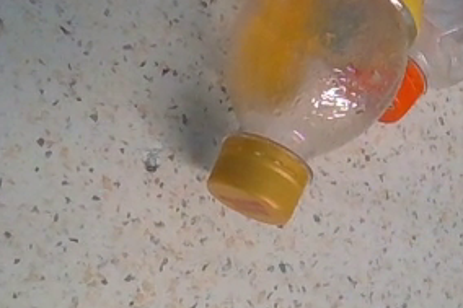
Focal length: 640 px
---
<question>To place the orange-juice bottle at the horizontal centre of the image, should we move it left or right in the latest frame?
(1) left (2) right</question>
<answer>(1) left</answer>
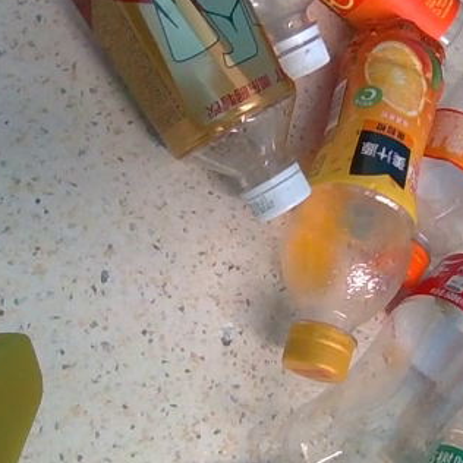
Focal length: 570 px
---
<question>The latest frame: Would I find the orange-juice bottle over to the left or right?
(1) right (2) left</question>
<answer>(1) right</answer>
